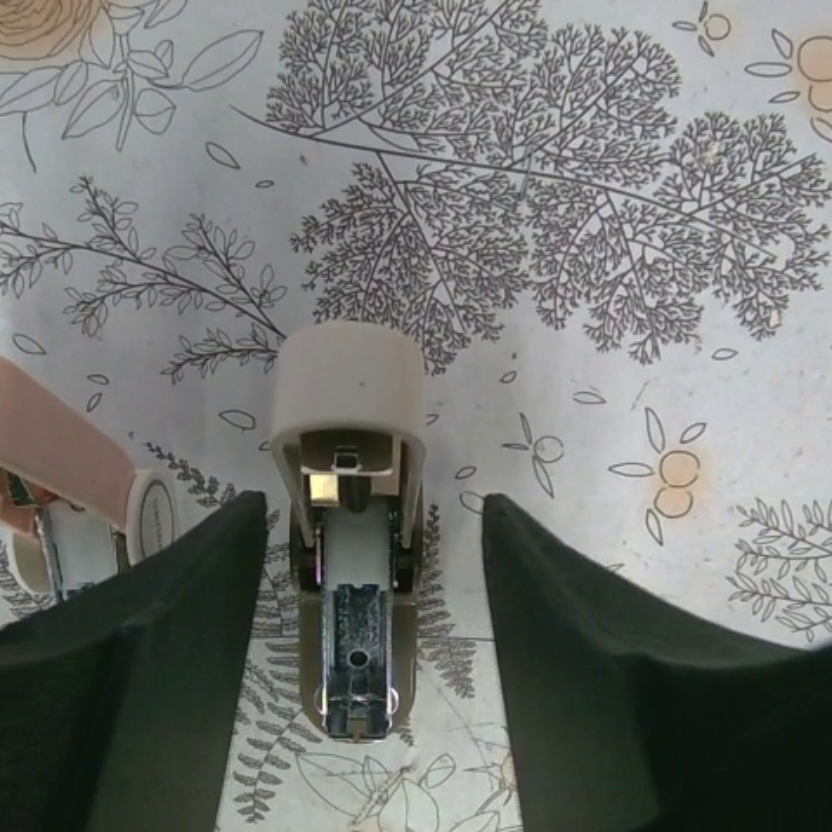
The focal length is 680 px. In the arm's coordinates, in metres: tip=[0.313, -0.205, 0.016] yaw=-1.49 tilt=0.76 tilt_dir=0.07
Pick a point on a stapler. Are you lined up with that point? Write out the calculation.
Stapler: pixel (351, 415)
Spot straight below the gripper: (370, 508)
Error right in the picture ≈ -0.003 m
Error up in the picture ≈ 0.026 m
Picture right, in the arm's axes = (cos(yaw), sin(yaw)) = (cos(-1.49), sin(-1.49)) = (0.081, -0.997)
Picture up, in the arm's axes = (-sin(yaw), cos(yaw)) = (0.997, 0.081)
Move = error right × picture right + error up × picture up = -0.003 × (0.081, -0.997) + 0.026 × (0.997, 0.081) = (0.026, 0.005) m
New position = tip + move = (0.313, -0.205) + (0.026, 0.005) = (0.339, -0.200) m
Length of the move = √(0.026² + 0.005²) = 0.026 m
Lined up (within 0.02 m)? 0.026 ≥ 0.02, so no
